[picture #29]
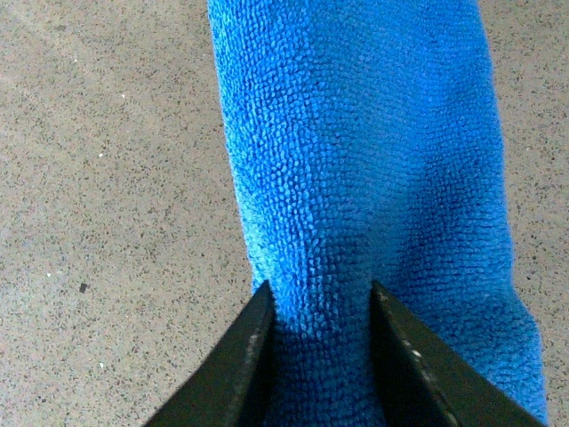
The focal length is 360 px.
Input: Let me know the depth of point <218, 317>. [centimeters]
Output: 25.8
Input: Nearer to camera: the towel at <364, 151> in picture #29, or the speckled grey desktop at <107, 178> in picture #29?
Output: towel
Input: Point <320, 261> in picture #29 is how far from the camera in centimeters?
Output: 8.1
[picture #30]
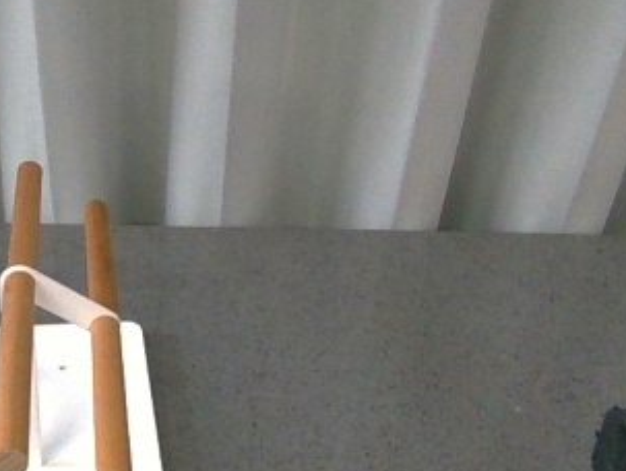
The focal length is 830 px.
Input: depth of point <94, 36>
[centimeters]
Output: 62.7
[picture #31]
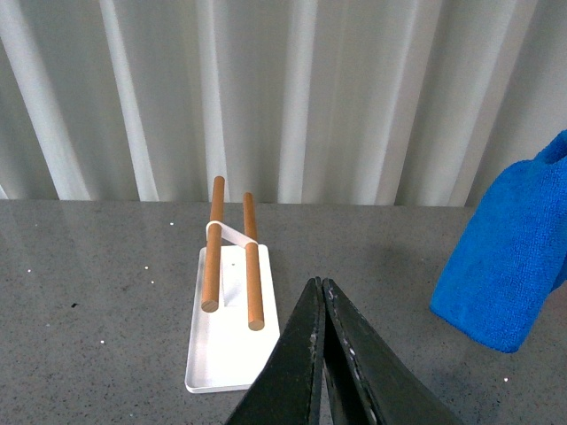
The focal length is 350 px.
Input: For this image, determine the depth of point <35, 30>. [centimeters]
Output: 53.6
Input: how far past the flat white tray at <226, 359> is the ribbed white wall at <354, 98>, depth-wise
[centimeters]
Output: 24.4
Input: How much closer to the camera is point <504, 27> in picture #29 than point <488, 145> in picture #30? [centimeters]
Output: 51.5
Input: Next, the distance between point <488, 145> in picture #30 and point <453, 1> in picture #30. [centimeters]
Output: 16.7
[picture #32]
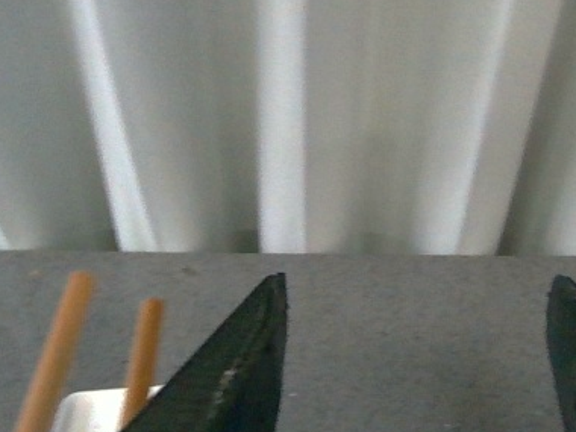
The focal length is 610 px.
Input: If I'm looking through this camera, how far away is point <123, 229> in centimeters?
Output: 61.5
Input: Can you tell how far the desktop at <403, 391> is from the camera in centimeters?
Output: 49.3
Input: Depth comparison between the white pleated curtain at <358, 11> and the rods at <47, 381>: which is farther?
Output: white pleated curtain
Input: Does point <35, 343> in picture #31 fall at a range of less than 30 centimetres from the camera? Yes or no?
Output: No.
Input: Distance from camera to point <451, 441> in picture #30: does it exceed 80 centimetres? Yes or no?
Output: No.
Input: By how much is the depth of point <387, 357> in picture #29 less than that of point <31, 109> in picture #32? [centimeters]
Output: 47.2
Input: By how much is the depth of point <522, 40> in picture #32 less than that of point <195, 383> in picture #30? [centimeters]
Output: 8.4
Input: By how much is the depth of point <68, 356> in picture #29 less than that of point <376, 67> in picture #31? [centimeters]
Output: 33.9
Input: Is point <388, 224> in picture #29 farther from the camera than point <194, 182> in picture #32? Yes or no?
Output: No.
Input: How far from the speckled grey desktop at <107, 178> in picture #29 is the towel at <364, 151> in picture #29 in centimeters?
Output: 26.8
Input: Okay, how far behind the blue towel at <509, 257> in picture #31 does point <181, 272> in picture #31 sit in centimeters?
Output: 25.2
